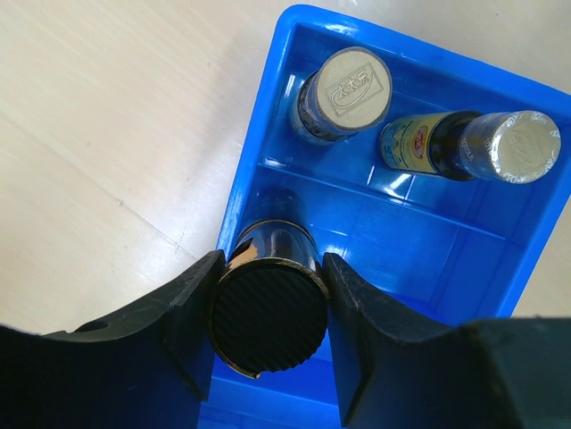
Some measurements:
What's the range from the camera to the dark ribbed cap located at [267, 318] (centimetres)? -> The camera is 11.4 centimetres from the dark ribbed cap located at [267, 318].
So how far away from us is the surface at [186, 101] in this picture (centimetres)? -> The surface at [186, 101] sits about 27.1 centimetres away.
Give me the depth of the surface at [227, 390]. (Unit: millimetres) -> 331 millimetres or so.
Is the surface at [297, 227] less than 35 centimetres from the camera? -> yes
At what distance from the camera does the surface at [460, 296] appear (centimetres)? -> Around 26.8 centimetres.
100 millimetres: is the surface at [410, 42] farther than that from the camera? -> yes
